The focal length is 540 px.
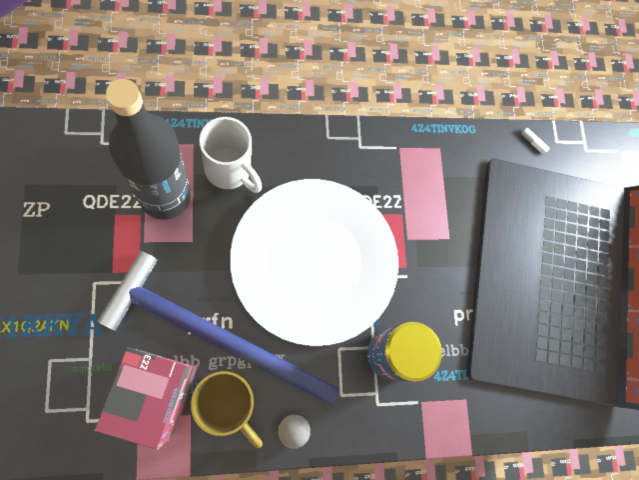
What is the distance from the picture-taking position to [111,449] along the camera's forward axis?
2.339 feet

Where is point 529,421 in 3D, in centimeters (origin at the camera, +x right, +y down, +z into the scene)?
(30.9, 26.6, 80.1)

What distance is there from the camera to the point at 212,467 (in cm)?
72.5

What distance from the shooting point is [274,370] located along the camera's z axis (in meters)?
0.743

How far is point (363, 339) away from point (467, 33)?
1670 millimetres

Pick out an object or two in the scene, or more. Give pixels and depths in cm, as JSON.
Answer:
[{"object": "bottle", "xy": [147, 154], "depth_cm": 59.6}, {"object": "mug", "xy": [228, 147], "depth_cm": 83.2}, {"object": "box", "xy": [146, 399], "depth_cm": 59.0}, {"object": "ball", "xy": [294, 431], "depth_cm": 71.0}]

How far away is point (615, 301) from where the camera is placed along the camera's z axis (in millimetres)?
853

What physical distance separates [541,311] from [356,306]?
0.287m

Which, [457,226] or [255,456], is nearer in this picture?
[255,456]

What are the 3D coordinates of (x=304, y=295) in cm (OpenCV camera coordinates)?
(-2.3, 8.1, 79.4)

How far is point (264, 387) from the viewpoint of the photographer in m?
0.759

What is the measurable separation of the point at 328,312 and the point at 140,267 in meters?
0.272

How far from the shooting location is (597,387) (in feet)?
2.675

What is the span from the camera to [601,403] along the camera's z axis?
0.811 m

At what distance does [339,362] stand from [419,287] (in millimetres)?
167

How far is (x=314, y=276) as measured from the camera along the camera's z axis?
2.633 feet

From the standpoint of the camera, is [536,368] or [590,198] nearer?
[536,368]
